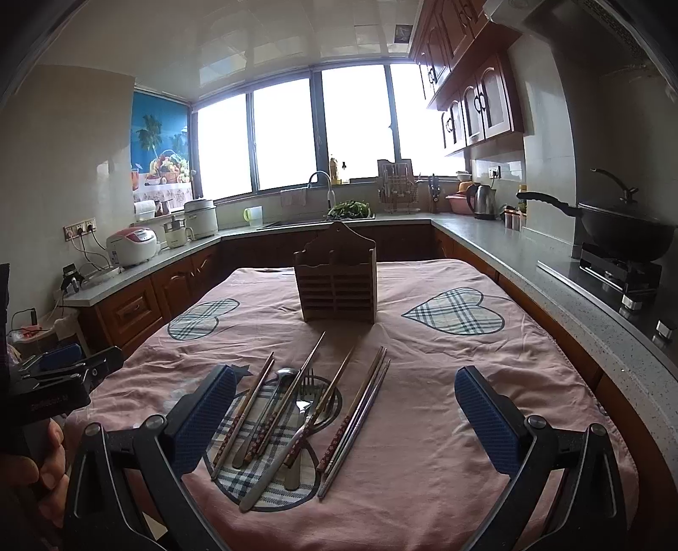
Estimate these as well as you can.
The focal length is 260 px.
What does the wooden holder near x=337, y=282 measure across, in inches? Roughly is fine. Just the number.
6

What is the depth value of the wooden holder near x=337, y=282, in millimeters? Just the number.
472

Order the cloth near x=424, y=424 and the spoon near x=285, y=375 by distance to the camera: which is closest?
cloth

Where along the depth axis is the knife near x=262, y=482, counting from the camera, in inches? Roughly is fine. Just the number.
8

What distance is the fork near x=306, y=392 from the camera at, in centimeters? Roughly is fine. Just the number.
32

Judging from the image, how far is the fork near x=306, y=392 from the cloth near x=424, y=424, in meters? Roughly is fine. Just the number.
0.15

